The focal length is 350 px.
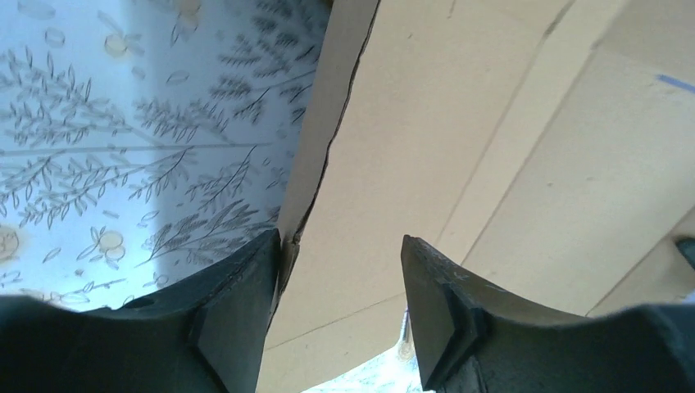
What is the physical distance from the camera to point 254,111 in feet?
0.709

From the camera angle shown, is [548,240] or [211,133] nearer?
[211,133]

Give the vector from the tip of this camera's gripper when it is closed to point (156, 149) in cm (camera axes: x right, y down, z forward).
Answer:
(-10.1, -4.6, 3.8)

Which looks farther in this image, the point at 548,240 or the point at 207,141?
the point at 548,240

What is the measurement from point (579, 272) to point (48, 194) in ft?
1.491

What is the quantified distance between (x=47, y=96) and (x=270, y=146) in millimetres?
111

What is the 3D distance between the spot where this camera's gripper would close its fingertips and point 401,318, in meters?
0.225

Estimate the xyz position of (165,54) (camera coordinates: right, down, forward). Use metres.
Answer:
(-0.095, -0.075, 0.180)

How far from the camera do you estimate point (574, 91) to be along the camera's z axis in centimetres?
29.2

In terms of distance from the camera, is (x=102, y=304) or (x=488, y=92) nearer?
(x=102, y=304)

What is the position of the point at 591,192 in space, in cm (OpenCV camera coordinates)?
(23.0, -0.7, 33.2)

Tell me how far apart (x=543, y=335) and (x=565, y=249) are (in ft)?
1.244

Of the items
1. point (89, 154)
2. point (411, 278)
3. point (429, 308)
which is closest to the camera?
point (429, 308)

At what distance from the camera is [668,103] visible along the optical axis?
29.4 cm

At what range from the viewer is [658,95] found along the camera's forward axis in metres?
0.291

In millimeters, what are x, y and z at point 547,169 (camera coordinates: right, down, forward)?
(183, -29, 322)

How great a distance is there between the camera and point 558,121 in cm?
30.3

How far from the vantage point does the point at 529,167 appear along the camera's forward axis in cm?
32.2

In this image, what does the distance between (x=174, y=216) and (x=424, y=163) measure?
169 mm

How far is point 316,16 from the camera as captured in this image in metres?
0.228

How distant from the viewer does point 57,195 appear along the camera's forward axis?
0.165m

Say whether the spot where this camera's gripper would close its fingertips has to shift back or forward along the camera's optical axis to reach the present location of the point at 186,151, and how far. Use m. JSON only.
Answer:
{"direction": "forward", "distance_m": 0.048}

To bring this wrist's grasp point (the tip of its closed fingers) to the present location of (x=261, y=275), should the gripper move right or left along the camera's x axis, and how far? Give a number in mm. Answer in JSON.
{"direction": "left", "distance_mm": 25}

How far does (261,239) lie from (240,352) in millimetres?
47

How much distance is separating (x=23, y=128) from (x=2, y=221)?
42mm

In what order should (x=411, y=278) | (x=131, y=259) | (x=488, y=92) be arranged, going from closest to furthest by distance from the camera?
(x=411, y=278)
(x=131, y=259)
(x=488, y=92)

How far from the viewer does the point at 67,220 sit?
16.9 centimetres
